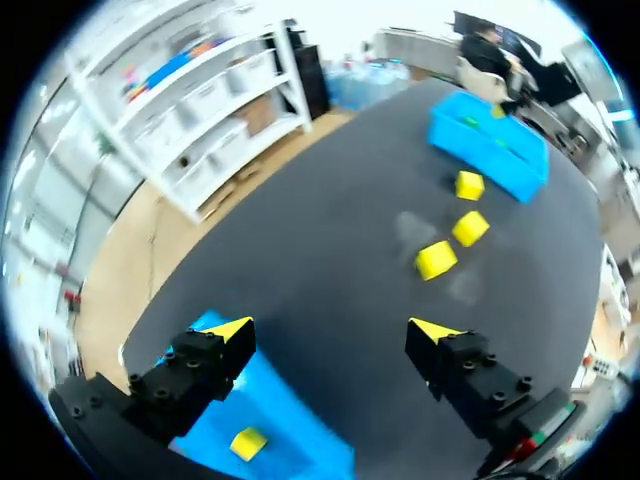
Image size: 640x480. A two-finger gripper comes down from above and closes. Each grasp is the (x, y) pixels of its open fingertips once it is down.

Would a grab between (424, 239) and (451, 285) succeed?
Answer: Yes

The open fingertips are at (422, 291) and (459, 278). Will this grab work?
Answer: No

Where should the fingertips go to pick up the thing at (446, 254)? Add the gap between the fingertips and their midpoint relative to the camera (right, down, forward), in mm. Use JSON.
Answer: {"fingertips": [[418, 243], [448, 284]], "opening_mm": 64, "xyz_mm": [127, 23, 235]}

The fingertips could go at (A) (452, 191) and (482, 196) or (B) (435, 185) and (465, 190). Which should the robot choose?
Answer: A

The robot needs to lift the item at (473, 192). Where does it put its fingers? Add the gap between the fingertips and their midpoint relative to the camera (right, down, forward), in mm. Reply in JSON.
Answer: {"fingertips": [[446, 184], [486, 195]], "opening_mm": 72, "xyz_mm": [215, -86, 272]}

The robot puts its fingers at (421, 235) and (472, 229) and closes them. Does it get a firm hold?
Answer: No

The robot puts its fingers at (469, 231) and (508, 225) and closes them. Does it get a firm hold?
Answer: No

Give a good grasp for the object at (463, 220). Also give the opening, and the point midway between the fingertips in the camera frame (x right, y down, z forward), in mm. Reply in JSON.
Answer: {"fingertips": [[453, 216], [482, 247]], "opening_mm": 61, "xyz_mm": [189, -17, 243]}

